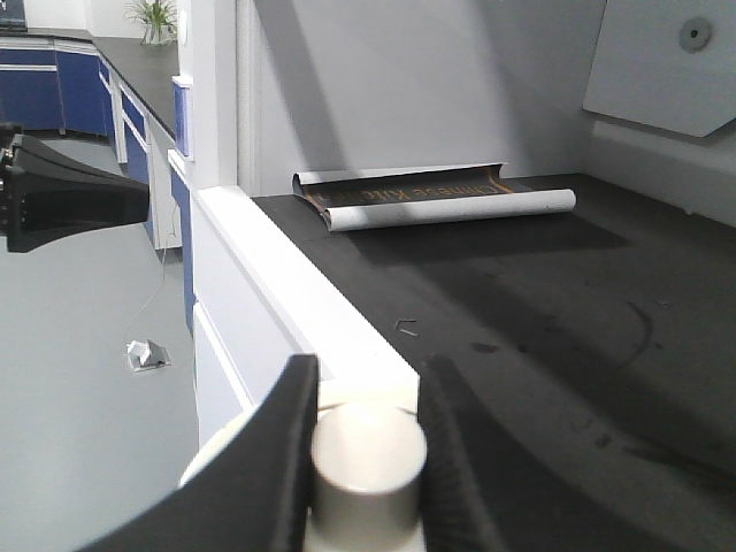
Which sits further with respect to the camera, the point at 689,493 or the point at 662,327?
the point at 662,327

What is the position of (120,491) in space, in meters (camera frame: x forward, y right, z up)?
(1.374, -0.610, -0.566)

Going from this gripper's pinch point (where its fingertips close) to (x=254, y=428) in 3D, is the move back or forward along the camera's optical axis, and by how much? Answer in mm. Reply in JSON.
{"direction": "back", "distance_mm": 33}

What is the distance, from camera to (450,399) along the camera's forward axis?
9.7cm

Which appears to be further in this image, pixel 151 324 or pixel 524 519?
pixel 151 324

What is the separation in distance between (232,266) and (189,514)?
27.65 inches

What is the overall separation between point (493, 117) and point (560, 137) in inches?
7.10

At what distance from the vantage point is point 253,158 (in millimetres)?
866

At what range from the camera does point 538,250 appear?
0.778 meters

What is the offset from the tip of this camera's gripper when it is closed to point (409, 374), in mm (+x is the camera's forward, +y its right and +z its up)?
(333, 30, -64)

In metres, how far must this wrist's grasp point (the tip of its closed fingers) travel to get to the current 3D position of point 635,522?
0.325

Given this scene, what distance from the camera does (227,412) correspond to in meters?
0.877

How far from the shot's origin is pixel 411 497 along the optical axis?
98mm

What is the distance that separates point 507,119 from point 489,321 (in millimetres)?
597

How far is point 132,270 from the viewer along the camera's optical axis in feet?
8.168

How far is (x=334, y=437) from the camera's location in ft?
0.340

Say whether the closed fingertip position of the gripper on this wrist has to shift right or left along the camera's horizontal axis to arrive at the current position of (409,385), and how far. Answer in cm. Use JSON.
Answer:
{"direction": "right", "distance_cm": 2.9}

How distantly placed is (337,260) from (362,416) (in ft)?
1.917

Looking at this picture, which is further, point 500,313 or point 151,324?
point 151,324

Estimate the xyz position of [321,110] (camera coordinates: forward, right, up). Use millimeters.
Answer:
(888, -80, 230)

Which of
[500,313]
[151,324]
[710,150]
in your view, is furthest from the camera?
[151,324]

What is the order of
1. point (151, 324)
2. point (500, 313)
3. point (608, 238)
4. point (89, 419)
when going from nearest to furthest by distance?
point (500, 313), point (608, 238), point (89, 419), point (151, 324)

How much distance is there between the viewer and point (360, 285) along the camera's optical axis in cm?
63.5

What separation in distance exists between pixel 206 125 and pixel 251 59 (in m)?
0.115

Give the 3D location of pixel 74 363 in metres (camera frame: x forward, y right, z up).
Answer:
(1.834, -0.963, -0.344)

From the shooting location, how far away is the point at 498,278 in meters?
0.682

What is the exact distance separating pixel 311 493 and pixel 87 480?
1.549 metres
